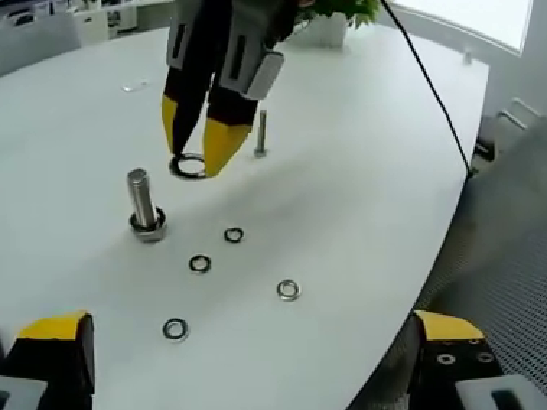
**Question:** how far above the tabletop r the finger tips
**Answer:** The tool tip's height over the tabletop is 3.9 inches.

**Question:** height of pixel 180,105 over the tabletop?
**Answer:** Measured up from the tabletop, pixel 180,105 is at 4.8 inches.

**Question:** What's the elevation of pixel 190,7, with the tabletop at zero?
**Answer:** Relative to the tabletop, the height of pixel 190,7 is 7.6 inches.

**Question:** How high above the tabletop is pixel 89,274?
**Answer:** Measured up from the tabletop, pixel 89,274 is at 0.0 inches.

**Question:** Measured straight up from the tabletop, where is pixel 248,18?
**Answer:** Pixel 248,18 is 7.5 inches above the tabletop.

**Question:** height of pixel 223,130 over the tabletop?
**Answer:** Measured up from the tabletop, pixel 223,130 is at 4.8 inches.

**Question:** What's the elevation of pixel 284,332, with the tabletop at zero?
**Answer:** Relative to the tabletop, the height of pixel 284,332 is 0.0 inches.

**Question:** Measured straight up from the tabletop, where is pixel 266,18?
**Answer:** Pixel 266,18 is 7.6 inches above the tabletop.

